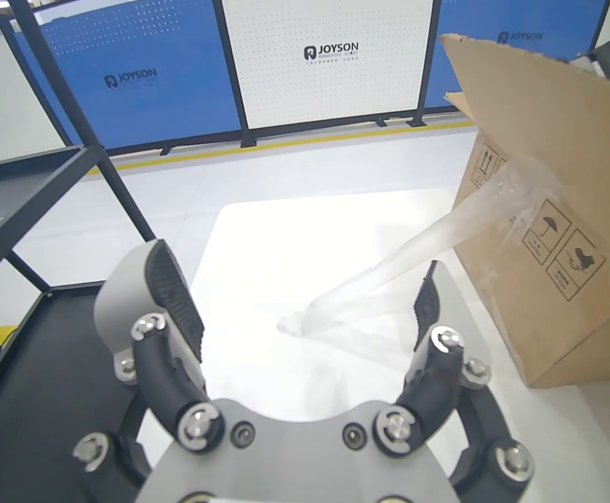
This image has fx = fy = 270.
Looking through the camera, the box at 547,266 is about 0.7 feet away.
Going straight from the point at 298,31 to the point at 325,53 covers 0.8 feet.
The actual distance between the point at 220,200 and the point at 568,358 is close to 5.5 feet.
